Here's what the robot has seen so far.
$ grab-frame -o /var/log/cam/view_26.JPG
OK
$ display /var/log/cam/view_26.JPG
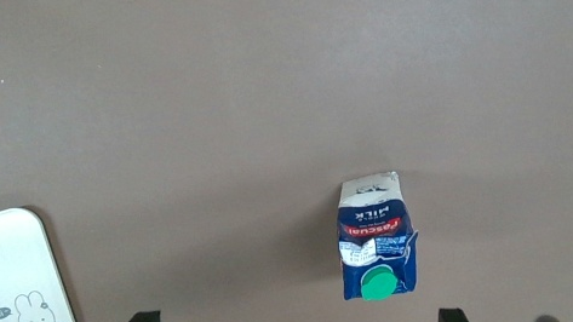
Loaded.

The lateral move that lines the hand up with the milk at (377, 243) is 5.5 centimetres right.
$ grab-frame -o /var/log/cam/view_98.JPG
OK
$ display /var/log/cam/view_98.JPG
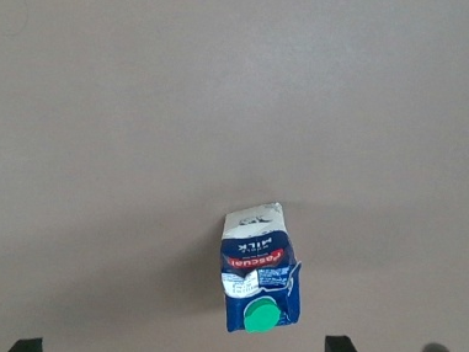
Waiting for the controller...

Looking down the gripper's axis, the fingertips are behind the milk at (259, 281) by 26.1 centimetres.
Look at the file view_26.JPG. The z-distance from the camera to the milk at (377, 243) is 42.8 centimetres.
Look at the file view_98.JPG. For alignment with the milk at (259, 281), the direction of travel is right.
